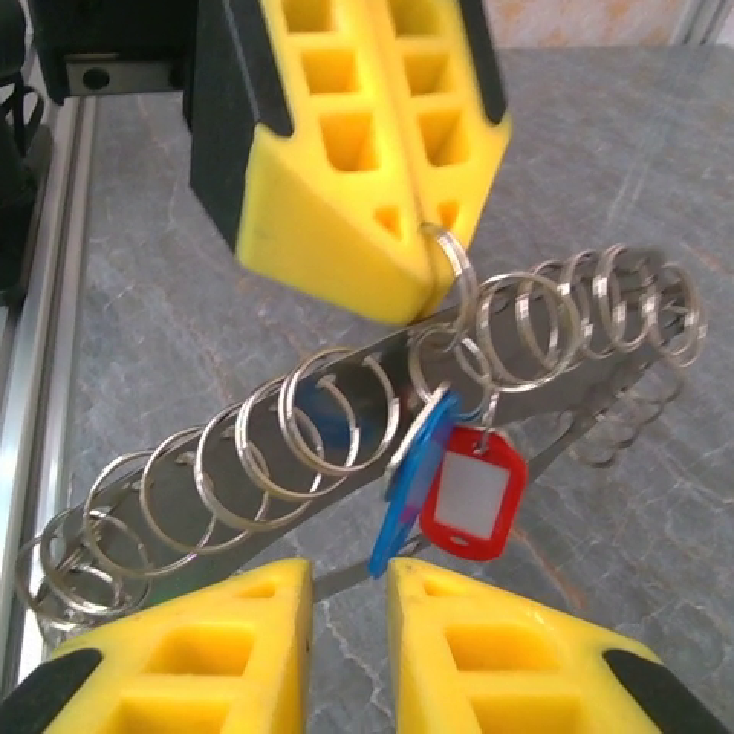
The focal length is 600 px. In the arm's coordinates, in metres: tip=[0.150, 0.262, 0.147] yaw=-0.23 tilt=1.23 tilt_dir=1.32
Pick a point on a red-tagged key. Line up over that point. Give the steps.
Red-tagged key: at (473, 493)
Spot straight below the gripper: below the picture
Gap right in the picture: about 0.028 m
Gap up in the picture: about 0.031 m
Picture right, in the arm's axes = (cos(yaw), sin(yaw)) = (cos(-0.23), sin(-0.23)) = (0.974, -0.228)
Picture up, in the arm's axes = (-sin(yaw), cos(yaw)) = (0.228, 0.974)
Move = gap right * picture right + gap up * picture up = 0.028 * (0.974, -0.228) + 0.031 * (0.228, 0.974) = (0.034, 0.024) m
New position = tip + move = (0.150, 0.262) + (0.034, 0.024) = (0.184, 0.286) m
Length of the move = sqrt(0.034^2 + 0.024^2) = 0.042 m
Lined up to begin with (within 0.02 m)? 0.042 >= 0.02, so no
